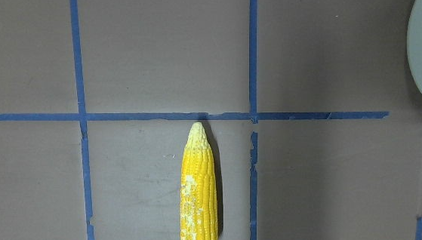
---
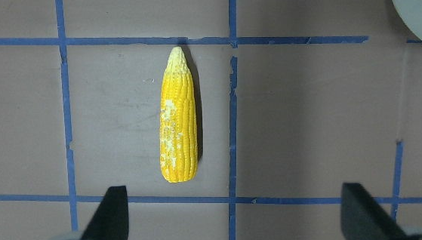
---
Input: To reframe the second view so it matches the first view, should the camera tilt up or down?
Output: Up
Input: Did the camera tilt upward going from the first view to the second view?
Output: No
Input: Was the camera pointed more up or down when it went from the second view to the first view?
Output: Up
